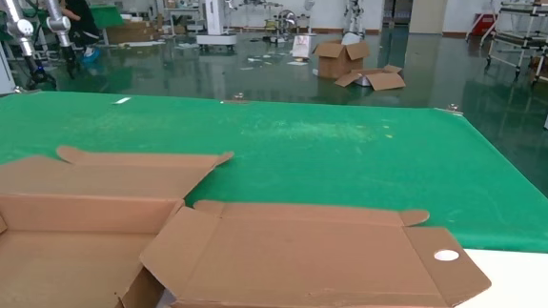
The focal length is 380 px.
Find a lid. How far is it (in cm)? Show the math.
Position in the image: (329, 257)
Edges: (146, 249), (474, 264)
Size in the image = sqrt((474 - 146)^2 + (264 - 249)^2) = 328 px
True size ≈ 31.4 cm
Depth = focal length * true size / size in the image = 380 * 31.4 / 328 = 36.4 cm
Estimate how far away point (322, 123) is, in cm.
81.3
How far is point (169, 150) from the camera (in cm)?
68.2
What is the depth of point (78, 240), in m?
0.46
